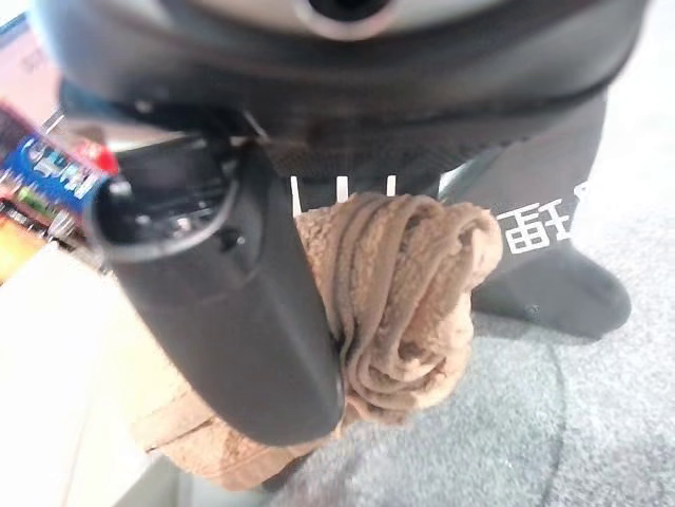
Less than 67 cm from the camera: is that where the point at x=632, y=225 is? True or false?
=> true
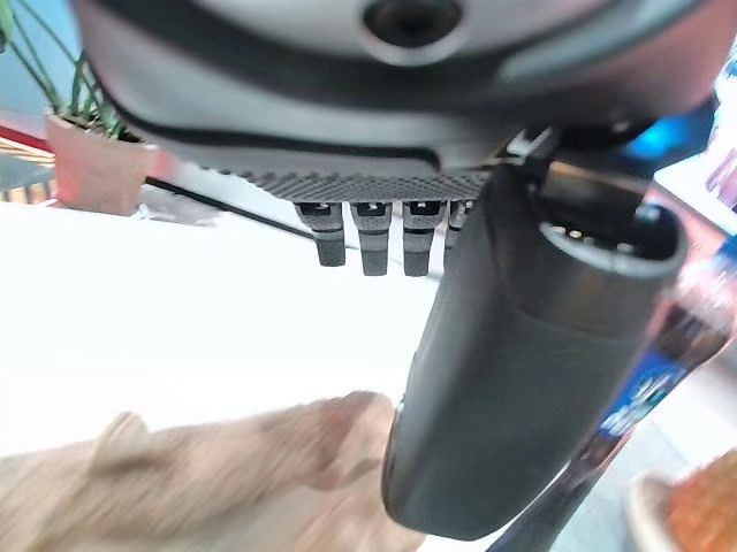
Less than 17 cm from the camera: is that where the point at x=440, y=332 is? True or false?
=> true
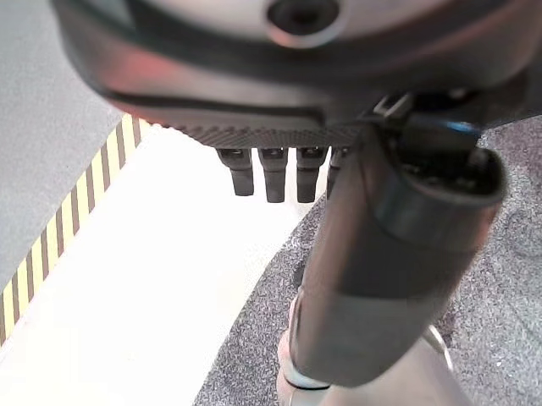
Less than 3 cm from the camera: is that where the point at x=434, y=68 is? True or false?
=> false
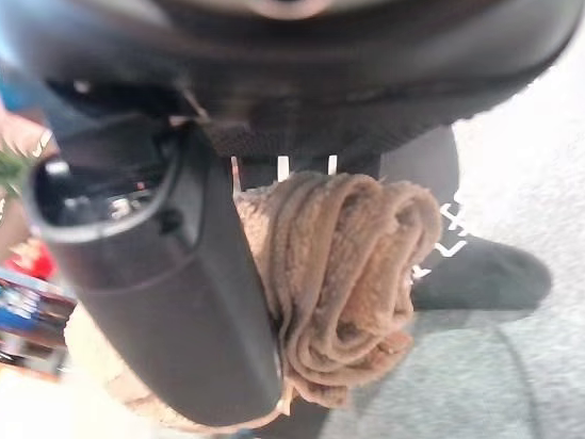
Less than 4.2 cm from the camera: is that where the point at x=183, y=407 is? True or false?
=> false
